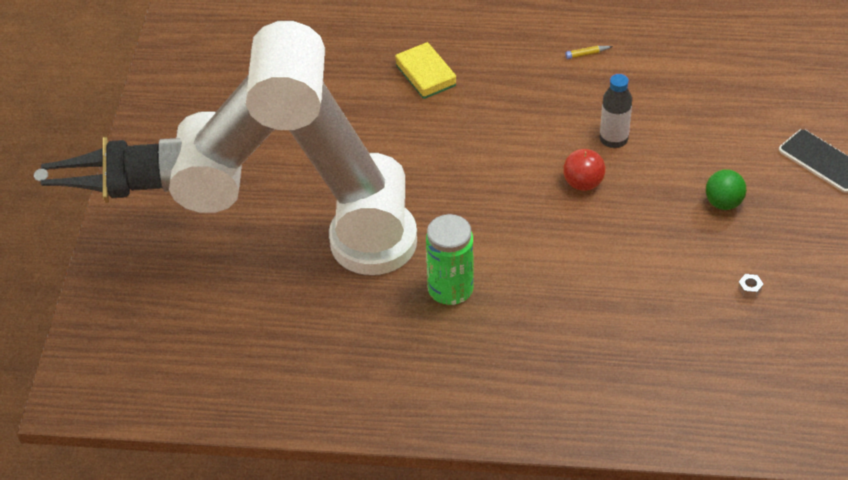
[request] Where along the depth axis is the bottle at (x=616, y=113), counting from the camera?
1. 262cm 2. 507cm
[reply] 1
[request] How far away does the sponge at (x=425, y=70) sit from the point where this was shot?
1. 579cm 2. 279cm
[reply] 2
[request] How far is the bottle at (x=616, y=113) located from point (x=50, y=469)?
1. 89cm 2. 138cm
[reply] 2
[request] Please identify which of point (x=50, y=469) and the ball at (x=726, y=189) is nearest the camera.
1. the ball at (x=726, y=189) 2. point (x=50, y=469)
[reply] 1
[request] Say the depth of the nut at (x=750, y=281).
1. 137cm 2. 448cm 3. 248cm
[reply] 3
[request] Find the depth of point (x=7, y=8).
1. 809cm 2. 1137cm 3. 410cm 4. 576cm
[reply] 3
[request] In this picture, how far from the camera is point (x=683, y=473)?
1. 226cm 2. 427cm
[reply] 1
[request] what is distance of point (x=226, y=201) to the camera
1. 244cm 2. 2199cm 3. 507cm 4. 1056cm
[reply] 1
